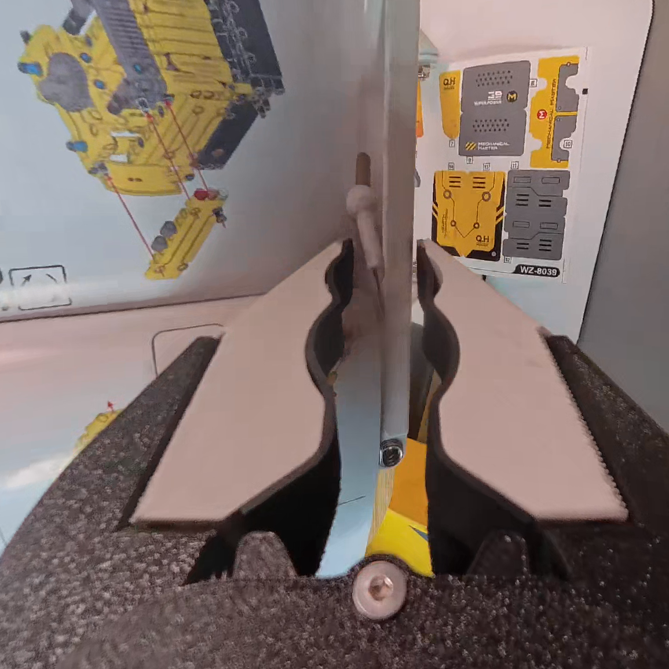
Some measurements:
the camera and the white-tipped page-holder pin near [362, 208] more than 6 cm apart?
yes

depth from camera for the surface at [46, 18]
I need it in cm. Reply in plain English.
10.5 cm or so.

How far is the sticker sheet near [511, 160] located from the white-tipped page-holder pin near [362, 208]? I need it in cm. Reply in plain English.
16.2 cm or so.

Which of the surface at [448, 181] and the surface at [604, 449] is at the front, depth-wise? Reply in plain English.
The surface at [604, 449] is closer.

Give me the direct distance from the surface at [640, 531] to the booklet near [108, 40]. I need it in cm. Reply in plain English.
Just about 14.1 cm.

